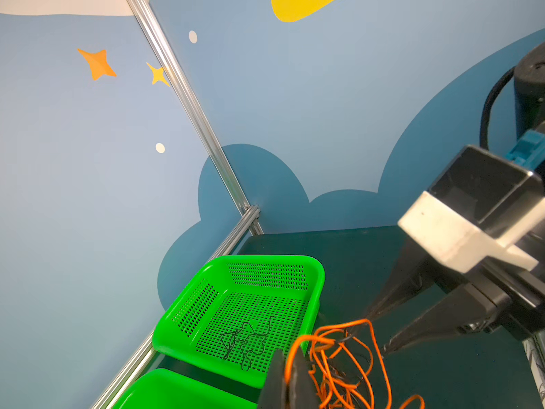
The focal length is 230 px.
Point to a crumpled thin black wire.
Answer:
(245, 339)

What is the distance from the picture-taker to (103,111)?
54.7 centimetres

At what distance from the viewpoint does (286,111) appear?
63.4 centimetres

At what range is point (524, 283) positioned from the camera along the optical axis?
0.125m

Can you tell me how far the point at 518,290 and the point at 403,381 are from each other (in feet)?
0.982

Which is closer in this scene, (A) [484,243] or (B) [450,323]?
(A) [484,243]

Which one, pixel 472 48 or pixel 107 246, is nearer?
pixel 472 48

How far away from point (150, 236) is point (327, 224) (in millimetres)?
530

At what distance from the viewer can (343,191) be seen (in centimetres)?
68.7

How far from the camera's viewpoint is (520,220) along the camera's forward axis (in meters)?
0.096

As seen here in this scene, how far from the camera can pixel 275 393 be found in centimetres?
6.5

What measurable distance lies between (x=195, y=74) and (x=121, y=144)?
0.915 feet

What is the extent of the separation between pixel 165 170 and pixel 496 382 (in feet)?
2.550

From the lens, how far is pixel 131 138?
1.926 feet

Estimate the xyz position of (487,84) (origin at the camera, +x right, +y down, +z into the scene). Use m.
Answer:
(0.424, -0.221, 0.444)

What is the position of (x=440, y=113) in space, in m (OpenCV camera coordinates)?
(0.371, -0.186, 0.497)

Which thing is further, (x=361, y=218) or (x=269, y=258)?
(x=361, y=218)

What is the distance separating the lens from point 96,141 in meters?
0.529
